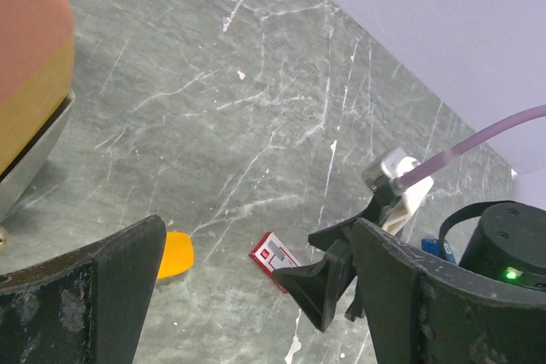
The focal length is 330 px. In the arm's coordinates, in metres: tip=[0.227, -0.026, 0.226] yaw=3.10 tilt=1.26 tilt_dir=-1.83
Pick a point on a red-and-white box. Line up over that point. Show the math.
Red-and-white box: pixel (271, 255)
Spot straight below the gripper: (140, 256)
Error right in the picture: about 0.153 m
Error up in the picture: about 0.009 m
Picture right, in the arm's axes = (cos(yaw), sin(yaw)) = (cos(3.10), sin(3.10)) = (-0.999, 0.042)
Picture up, in the arm's axes = (-sin(yaw), cos(yaw)) = (-0.042, -0.999)
Move = error right * picture right + error up * picture up = 0.153 * (-0.999, 0.042) + 0.009 * (-0.042, -0.999) = (-0.153, -0.003) m
New position = tip + move = (0.227, -0.026) + (-0.153, -0.003) = (0.074, -0.029) m
Length of the move = sqrt((-0.153)^2 + (-0.003)^2) = 0.153 m
Lined up before the move (within 0.02 m)? 0.153 >= 0.02, so no
